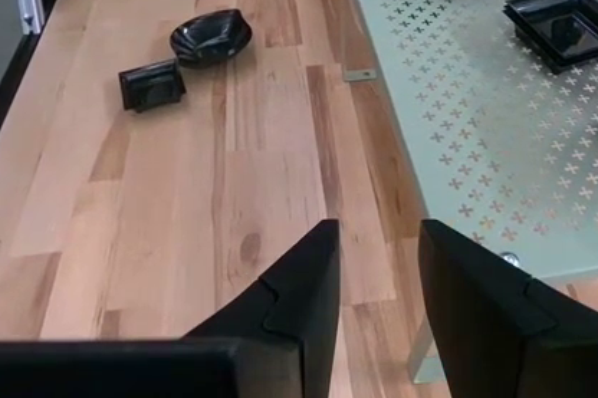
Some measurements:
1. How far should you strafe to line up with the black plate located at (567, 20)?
13.5 centimeters right
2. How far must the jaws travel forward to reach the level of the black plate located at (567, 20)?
about 21.4 centimeters
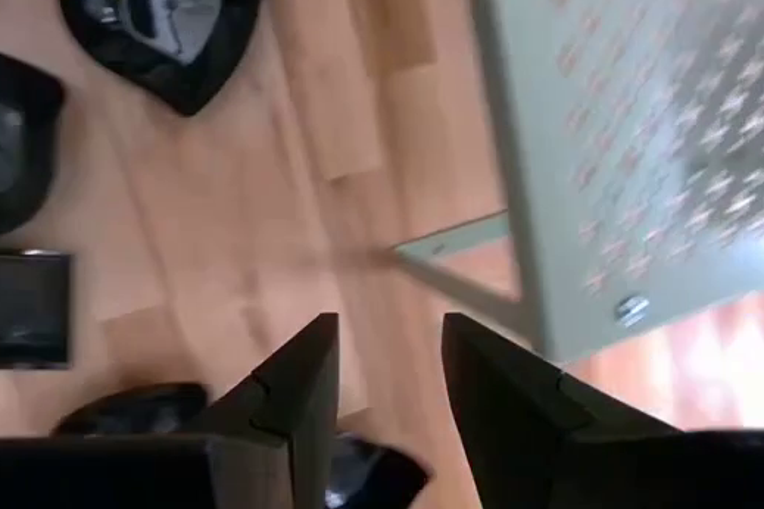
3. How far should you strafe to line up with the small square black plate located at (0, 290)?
18.6 centimeters left
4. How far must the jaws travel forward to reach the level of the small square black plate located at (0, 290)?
about 11.7 centimeters
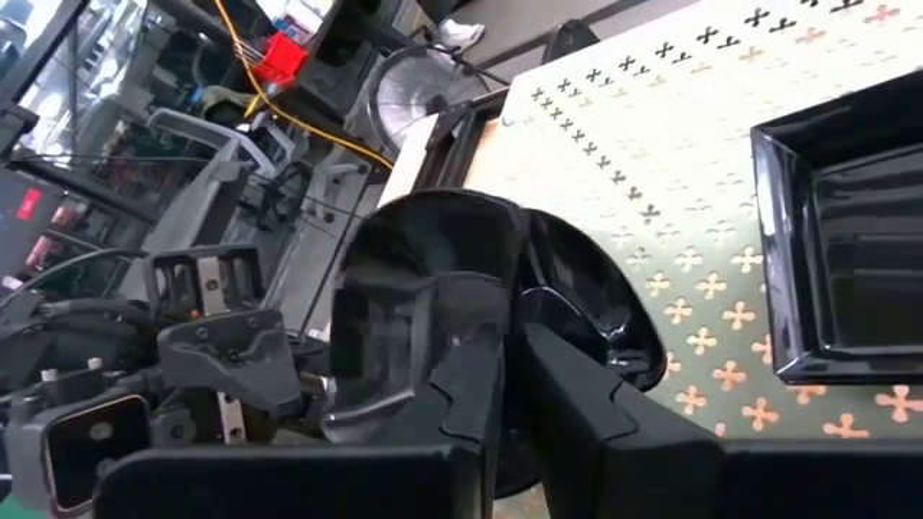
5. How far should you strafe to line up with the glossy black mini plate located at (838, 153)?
7.4 centimeters right
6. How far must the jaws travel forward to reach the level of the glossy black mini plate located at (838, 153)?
about 1.3 centimeters
